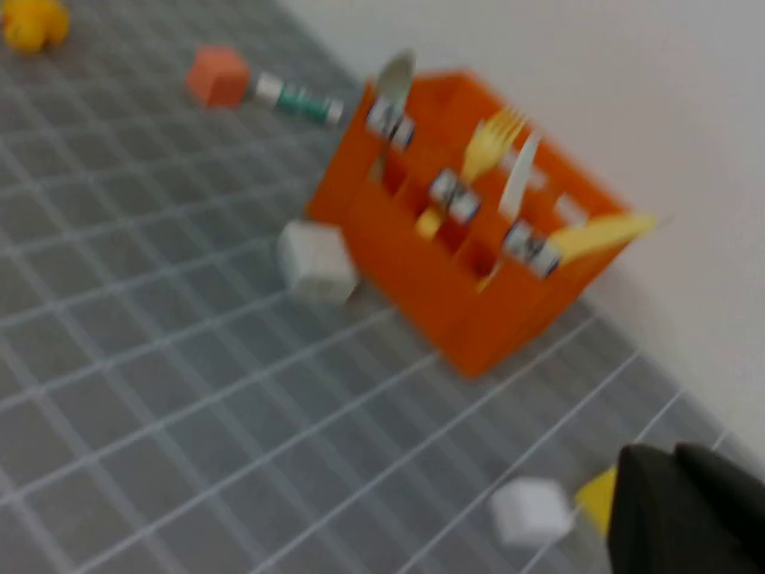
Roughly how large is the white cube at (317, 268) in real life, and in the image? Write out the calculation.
Actual size ≈ 6.4 cm
Endpoints: (301, 221), (329, 301)
Size in the image = √((329 − 301)² + (301 − 221)²) = 85 px
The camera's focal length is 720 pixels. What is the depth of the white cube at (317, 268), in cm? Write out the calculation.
Depth = focal length × actual size / size in the image = 720 × 6.4 / 85 = 54.2 cm
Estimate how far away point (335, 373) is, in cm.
48.3
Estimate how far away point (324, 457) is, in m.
0.43
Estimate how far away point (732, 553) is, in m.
0.08
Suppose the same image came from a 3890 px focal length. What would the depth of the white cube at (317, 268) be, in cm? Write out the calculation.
Depth = focal length × actual size / size in the image = 3890 × 6.4 / 85 = 292.9 cm
